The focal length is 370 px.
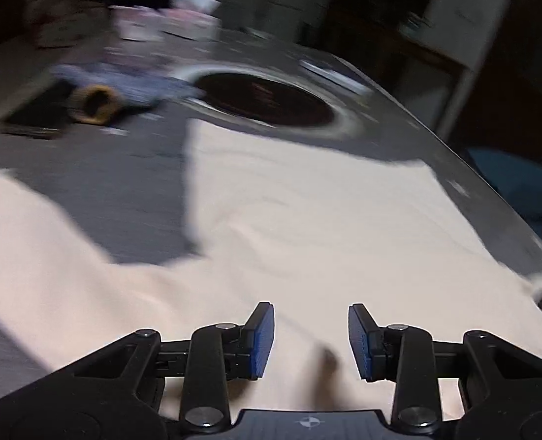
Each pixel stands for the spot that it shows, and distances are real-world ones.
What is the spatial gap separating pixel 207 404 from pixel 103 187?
23.4 centimetres

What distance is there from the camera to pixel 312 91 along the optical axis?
2.084 ft

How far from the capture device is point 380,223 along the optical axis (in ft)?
1.004

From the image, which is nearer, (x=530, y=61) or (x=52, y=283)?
(x=52, y=283)

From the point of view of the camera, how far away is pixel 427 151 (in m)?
0.539

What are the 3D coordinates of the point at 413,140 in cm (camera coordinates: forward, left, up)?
(56.3, -23.3, 13.2)

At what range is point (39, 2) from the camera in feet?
9.011

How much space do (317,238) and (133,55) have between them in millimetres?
517

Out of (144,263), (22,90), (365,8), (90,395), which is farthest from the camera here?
(365,8)

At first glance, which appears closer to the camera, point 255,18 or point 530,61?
point 530,61

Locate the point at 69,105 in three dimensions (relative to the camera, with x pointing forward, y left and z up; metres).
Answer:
(0.339, 0.220, 0.121)

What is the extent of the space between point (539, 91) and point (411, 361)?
7.959 feet

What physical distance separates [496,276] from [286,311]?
200mm

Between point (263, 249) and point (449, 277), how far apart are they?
0.152 meters

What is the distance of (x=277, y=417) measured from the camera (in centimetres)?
6.1

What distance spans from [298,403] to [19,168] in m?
0.274

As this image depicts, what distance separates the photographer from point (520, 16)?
1.769m

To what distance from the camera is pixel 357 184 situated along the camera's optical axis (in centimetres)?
35.4

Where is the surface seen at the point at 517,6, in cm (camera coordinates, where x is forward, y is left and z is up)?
(174.1, -161.3, 147.4)

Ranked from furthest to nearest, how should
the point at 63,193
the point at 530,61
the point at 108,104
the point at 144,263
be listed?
the point at 530,61
the point at 108,104
the point at 63,193
the point at 144,263

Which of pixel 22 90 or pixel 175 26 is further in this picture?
pixel 175 26

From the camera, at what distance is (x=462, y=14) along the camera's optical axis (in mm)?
2216

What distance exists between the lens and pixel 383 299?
0.231m
